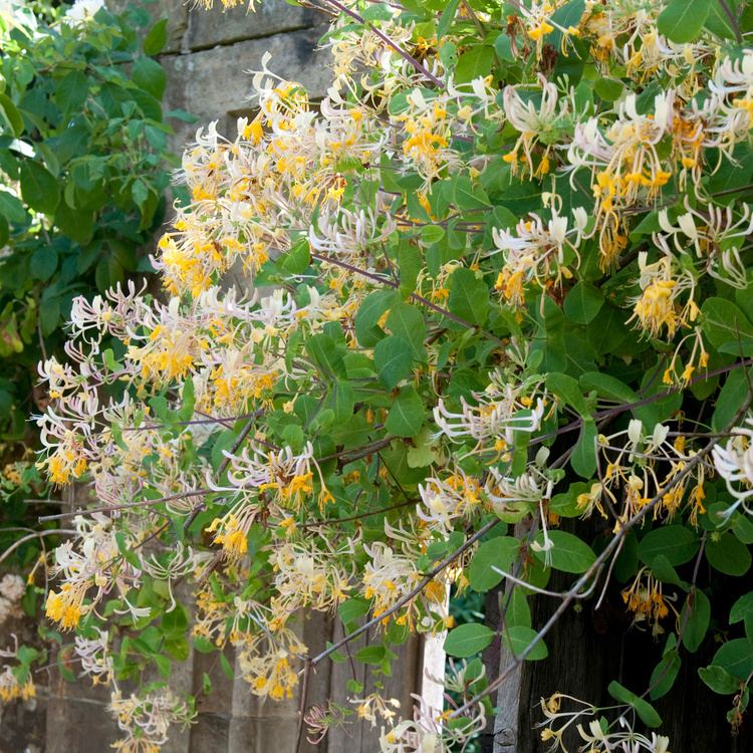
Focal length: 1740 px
From where the picture was taken, the green leaf located at (669, 544) is about 136 cm away.
For the green leaf located at (669, 544), the width is 3 cm.
At full length, the green leaf located at (669, 544) measures close to 5 cm.
The thin twig located at (410, 594) appears at a camera distance of 125 cm.
The estimated distance from the green leaf located at (669, 544) to the thin twig located at (410, 594) is 23 cm.
